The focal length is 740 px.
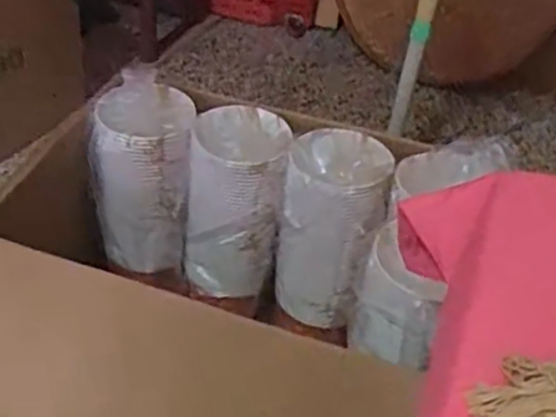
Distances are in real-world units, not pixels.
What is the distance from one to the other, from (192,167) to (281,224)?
17.5cm

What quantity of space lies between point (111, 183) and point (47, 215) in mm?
197

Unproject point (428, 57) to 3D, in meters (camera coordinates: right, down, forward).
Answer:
(0.483, -0.485, 2.393)

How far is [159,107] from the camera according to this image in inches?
47.91

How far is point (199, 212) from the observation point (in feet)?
4.126

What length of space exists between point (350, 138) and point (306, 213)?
164 mm

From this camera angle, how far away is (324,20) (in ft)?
8.490

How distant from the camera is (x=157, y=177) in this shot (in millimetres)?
1221

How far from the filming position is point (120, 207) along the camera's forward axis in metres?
1.289

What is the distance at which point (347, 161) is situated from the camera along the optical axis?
1.208 m

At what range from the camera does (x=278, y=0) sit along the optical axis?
8.571 ft

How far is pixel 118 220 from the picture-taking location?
1325 millimetres

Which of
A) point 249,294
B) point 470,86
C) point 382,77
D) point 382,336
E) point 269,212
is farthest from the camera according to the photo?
point 470,86

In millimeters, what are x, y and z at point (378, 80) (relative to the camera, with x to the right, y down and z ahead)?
(296, -378, 2184)

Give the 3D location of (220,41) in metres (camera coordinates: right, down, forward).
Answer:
(-0.181, -0.528, 2.314)

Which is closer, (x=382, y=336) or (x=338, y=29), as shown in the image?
(x=382, y=336)

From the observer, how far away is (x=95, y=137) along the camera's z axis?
116.8 centimetres

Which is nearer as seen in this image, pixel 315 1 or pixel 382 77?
pixel 382 77

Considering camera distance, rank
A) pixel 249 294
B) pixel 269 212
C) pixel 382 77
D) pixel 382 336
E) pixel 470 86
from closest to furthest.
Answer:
pixel 382 336 < pixel 269 212 < pixel 249 294 < pixel 382 77 < pixel 470 86

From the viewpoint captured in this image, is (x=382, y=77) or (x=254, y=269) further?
(x=382, y=77)

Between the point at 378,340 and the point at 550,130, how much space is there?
5.498ft

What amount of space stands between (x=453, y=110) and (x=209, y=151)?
1470 mm

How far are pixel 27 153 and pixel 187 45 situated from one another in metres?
0.885
